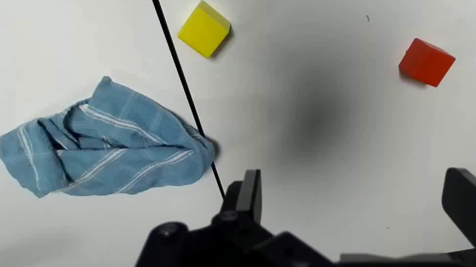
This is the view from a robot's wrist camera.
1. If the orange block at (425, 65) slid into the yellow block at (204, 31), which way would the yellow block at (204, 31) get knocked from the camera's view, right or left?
Left
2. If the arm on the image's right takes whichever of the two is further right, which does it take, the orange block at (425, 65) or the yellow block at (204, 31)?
The orange block
